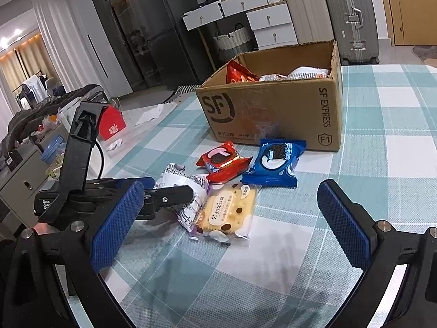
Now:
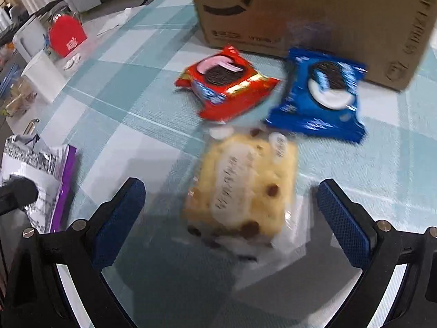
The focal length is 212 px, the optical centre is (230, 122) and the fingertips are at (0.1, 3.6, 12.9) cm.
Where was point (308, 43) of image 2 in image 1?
[270, 134]
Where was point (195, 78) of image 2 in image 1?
[206, 160]
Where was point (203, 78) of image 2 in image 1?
[209, 160]
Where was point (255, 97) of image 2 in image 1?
[236, 169]
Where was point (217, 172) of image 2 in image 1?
[213, 204]
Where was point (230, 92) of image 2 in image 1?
[222, 166]
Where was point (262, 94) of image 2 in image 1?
[241, 167]
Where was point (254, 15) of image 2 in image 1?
[237, 122]
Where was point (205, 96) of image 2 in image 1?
[210, 169]
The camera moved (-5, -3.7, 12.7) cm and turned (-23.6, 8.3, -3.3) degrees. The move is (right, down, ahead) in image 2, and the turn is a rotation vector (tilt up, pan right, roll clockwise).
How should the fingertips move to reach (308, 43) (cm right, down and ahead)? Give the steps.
Match in image 1: (270, 134)
Lens distortion: too large to triangulate
Depth ≈ 16.1 cm
Right of the camera ≈ 6.5 cm
Down from the camera ≈ -6.6 cm
From the fingertips = (right, down, depth) − fingertips = (6.5, -6.6, 16.1) − (0.1, 3.6, 12.9) = (6.4, -10.2, 3.2) cm
If I closed now, would that point be between the fingertips? no
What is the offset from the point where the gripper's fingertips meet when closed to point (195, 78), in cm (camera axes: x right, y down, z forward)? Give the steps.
Match in image 1: (206, 160)
Lens distortion: small
Without the rotation = (206, 160) rotated by (23.6, -8.3, 3.3) degrees = (174, 69)
Disparity in x = 174 − 195 = -21 px
Pixels from centre = 174 − 230 = -56 px
Depth = (focal length × move right − pixels from centre × move ahead) ÷ disparity = (212 × (-5) − (-56) × 12.7) ÷ (-21) = (-1060 − (-711.2)) ÷ (-21) = -348.8 ÷ (-21) = 16.6 cm
Right of the camera ≈ -2.8 cm
Down from the camera ≈ -3.6 cm
From the fingertips = (right, down, depth) − fingertips = (-2.8, -3.6, 16.6) − (0.1, 3.6, 12.9) = (-2.9, -7.2, 3.7) cm
If I closed now, would that point be between the fingertips? no
